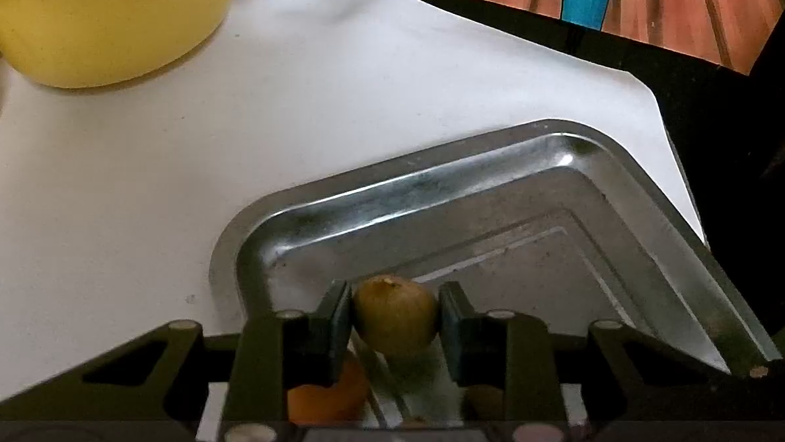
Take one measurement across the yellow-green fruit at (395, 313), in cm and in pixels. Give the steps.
Actual size ~ 2.5 cm
Edges: (395, 276), (395, 355)
Size in the image = 355 - 276 = 79 px
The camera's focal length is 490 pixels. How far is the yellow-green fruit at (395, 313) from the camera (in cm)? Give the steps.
Depth = focal length * actual size / size in the image = 490 * 2.5 / 79 = 15.5 cm
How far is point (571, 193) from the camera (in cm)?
22.7
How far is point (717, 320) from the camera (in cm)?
17.3
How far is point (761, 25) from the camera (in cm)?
55.2
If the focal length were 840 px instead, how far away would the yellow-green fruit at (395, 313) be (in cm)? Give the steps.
Depth = focal length * actual size / size in the image = 840 * 2.5 / 79 = 26.6 cm
